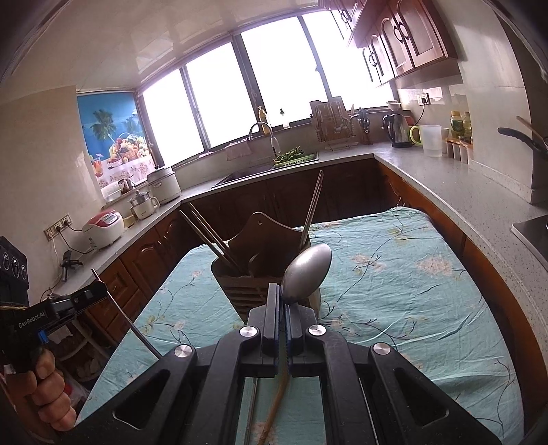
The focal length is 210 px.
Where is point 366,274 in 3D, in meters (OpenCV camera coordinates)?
(0.166, 0.075, 0.368)

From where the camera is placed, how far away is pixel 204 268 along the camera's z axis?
557 mm

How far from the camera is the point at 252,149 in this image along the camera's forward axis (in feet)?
5.489

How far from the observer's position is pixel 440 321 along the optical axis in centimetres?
22.1

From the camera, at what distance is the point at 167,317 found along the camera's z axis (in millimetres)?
409

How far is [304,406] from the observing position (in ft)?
0.639

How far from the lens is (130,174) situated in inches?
63.00

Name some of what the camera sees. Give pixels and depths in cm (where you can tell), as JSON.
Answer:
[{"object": "holder", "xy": [253, 270], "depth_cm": 28.0}, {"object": "metal stick", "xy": [252, 411], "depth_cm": 20.0}, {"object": "sink", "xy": [253, 171]}, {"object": "metal spoon", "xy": [307, 272], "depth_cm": 10.3}, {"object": "bamboo stick", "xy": [274, 407], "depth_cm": 19.9}]

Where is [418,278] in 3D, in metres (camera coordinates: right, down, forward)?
(0.248, 0.079, 0.307)

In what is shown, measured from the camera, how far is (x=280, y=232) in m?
0.305

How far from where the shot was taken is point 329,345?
0.227ft

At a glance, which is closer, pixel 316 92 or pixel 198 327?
pixel 198 327

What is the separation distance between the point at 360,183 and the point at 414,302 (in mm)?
1001

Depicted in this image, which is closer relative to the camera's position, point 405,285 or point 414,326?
point 414,326

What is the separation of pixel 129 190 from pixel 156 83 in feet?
4.094

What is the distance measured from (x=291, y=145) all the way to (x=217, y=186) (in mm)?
680

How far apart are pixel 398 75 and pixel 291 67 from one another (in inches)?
39.04

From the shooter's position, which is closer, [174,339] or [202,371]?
[202,371]
